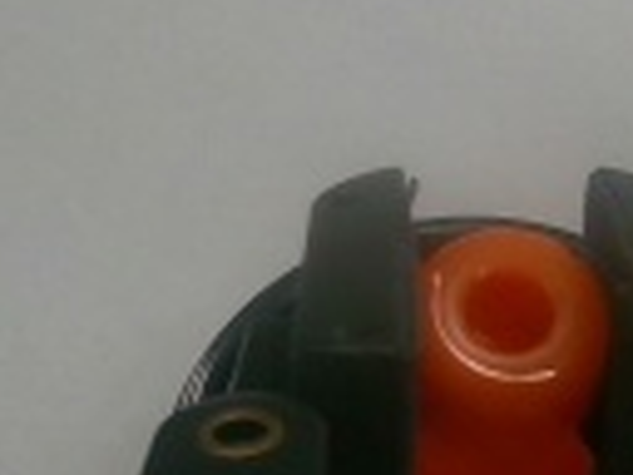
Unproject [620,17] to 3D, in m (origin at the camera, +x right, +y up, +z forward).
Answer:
(0.053, 0.038, 0.182)

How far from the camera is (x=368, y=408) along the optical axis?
0.242ft

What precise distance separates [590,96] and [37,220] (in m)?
0.09

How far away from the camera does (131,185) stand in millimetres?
172

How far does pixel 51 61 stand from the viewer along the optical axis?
7.65 inches

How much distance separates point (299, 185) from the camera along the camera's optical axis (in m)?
0.17

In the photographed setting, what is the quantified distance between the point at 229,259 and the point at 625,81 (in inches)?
2.76

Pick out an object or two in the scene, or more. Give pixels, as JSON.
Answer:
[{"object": "orange knob", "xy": [506, 358]}]

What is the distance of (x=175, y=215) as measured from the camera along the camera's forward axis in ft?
0.55

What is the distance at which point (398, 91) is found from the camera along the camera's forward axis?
0.18 meters

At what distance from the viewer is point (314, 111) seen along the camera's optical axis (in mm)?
177

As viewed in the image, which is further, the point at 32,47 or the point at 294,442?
the point at 32,47

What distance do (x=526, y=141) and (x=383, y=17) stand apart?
1.57 inches

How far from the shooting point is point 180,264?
0.525 ft

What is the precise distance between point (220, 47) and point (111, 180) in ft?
0.11

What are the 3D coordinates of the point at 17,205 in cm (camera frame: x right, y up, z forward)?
(-4.6, 0.5, 17.3)

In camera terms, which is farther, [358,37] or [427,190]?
[358,37]
